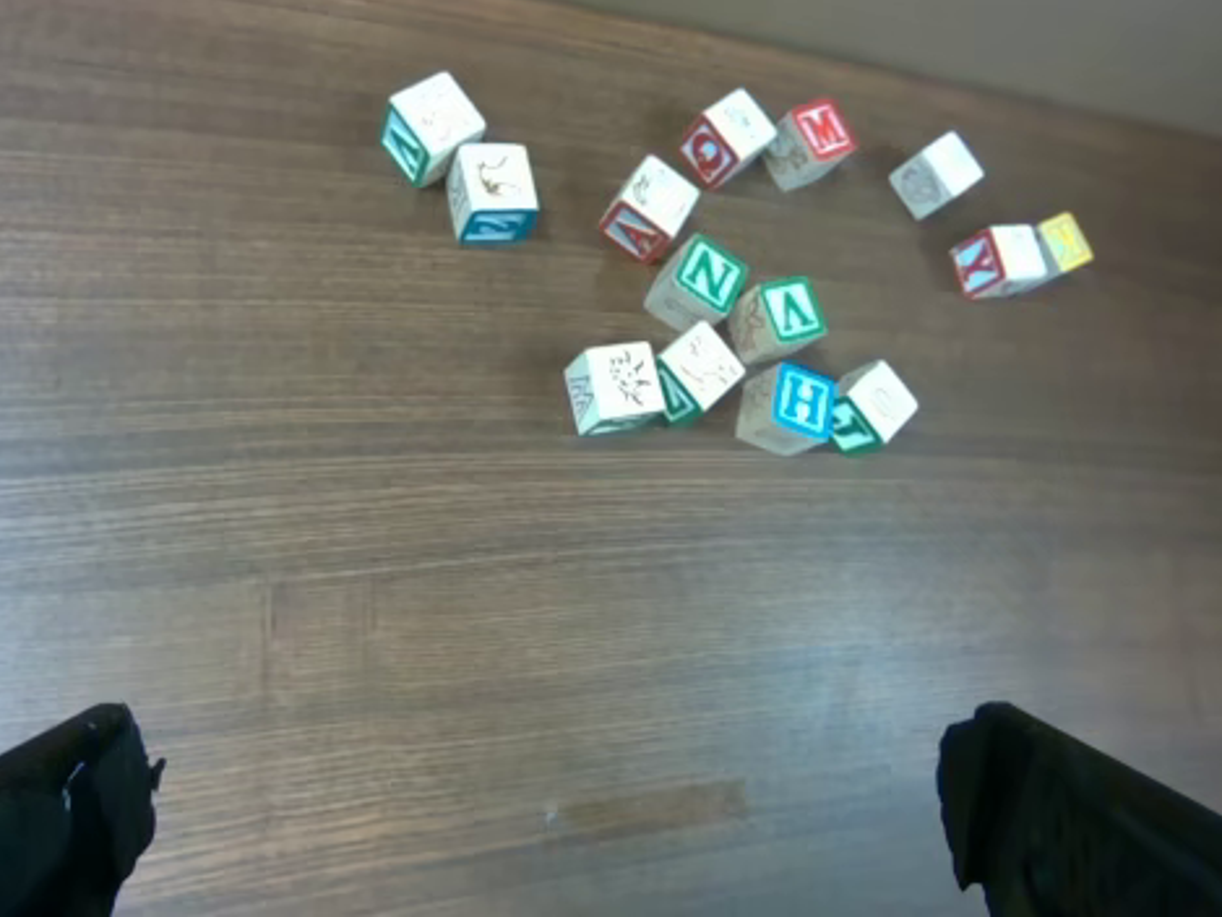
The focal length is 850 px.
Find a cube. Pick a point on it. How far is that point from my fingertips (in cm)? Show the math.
Where the fingertips would meet: pixel (551, 748), depth ≈ 9.5 cm
Cube: pixel (433, 121), depth ≈ 34.5 cm
Forward = object depth − fingertip depth = 34.5 − 9.5 = 25.0 cm
Right of the fingertips ≈ -5.1 cm
Down from the fingertips ≈ -16.8 cm
Distance = √(forward² + right² + down²) = √(25.0² + (-5.1)² + (-16.8)²) = 30.5 cm
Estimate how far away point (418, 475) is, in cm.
33.7
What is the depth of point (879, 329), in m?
0.441
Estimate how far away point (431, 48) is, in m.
0.389
